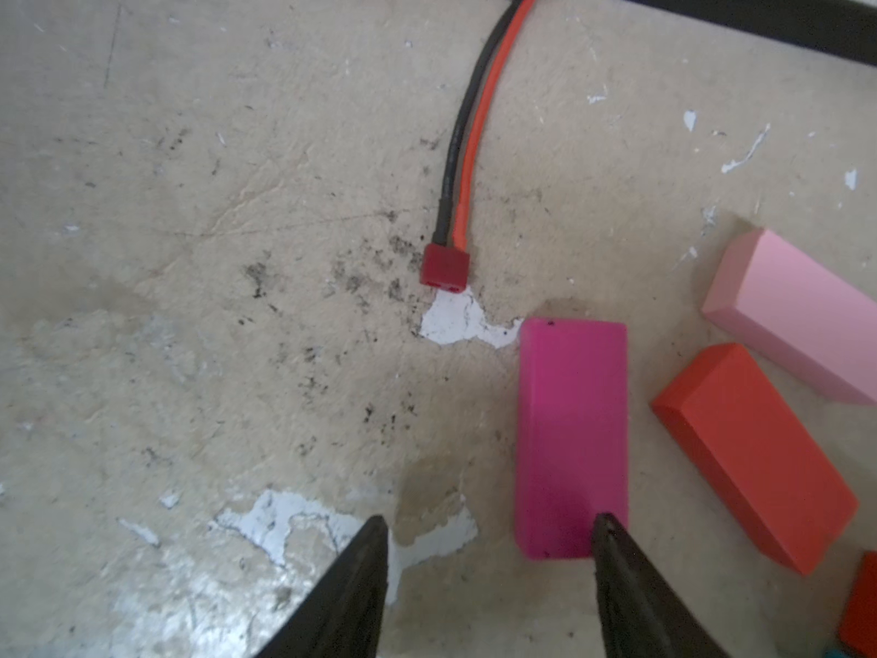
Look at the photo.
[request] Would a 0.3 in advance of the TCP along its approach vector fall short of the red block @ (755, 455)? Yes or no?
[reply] yes
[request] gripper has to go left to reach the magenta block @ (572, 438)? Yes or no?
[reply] no
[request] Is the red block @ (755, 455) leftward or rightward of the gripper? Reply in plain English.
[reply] In the photo, the red block @ (755, 455) is found to the right of the gripper.
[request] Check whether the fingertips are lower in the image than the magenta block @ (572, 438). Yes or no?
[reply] Yes.
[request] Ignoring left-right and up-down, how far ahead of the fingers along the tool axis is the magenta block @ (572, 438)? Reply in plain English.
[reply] The axial distance from the jaws to the magenta block @ (572, 438) is 1.6 cm.
